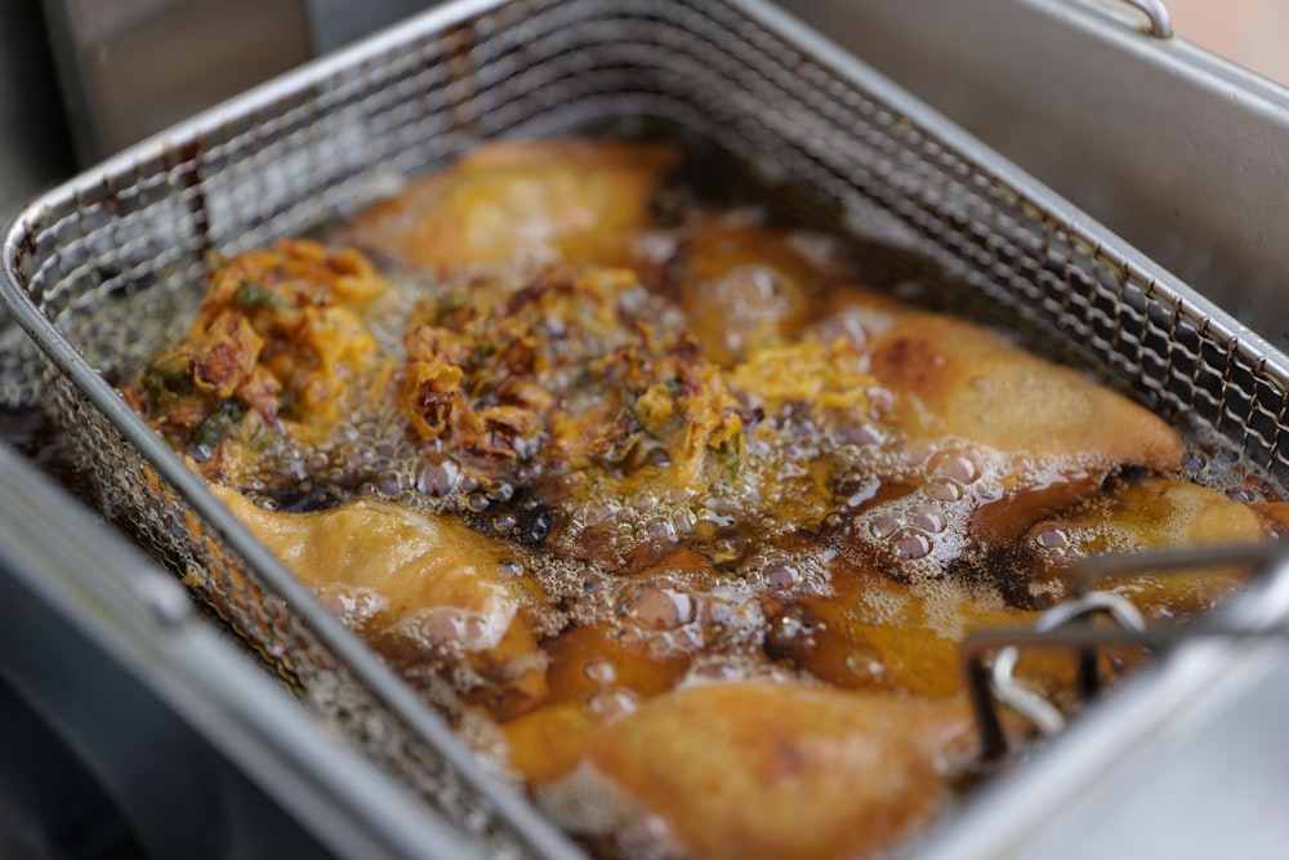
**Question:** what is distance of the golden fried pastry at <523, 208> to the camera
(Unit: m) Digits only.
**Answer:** 0.567

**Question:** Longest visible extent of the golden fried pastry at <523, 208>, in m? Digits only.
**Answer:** 0.100

